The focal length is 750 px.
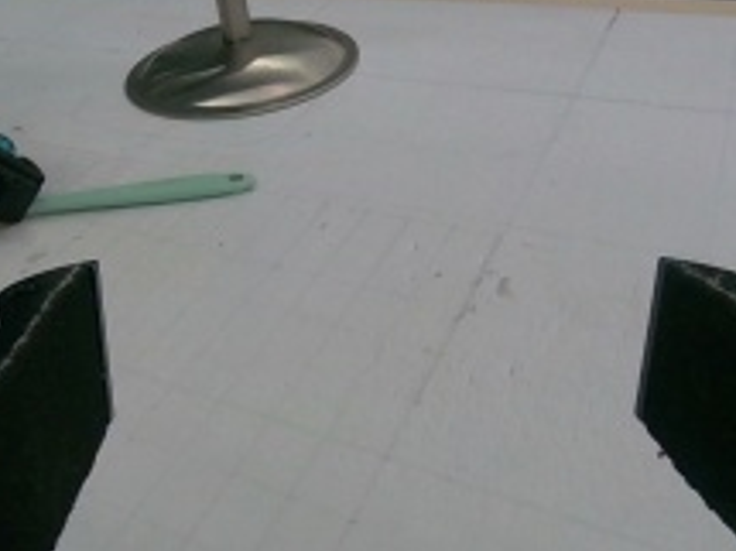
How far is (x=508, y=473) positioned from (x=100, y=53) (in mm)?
428

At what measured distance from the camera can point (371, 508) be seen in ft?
0.69

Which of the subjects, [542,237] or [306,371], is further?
[542,237]

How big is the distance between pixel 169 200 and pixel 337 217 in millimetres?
83

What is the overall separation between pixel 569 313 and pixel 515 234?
0.05 metres

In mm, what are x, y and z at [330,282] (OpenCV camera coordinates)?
(-15, 3, 290)

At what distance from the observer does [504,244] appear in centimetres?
30.1

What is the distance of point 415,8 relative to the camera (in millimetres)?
523

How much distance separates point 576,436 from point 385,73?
27.6 centimetres

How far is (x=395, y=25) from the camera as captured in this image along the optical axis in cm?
50.3

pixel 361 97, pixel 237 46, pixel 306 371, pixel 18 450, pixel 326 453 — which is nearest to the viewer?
pixel 18 450

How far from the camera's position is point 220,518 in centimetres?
20.8

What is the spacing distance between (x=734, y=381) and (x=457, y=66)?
1.238 ft

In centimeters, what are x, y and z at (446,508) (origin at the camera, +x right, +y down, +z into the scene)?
(2.1, 6.4, 20.8)

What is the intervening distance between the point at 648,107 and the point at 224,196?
0.704 ft

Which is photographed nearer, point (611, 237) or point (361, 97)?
point (611, 237)

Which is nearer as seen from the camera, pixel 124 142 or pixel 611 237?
pixel 611 237

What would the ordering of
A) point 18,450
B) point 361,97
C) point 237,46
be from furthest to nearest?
point 237,46 > point 361,97 > point 18,450

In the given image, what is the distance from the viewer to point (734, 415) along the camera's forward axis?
0.291 feet

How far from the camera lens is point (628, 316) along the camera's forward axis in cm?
26.6

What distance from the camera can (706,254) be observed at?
0.29 meters

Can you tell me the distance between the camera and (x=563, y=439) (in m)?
0.23

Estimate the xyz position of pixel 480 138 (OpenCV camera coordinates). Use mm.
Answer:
(54, -67, 371)
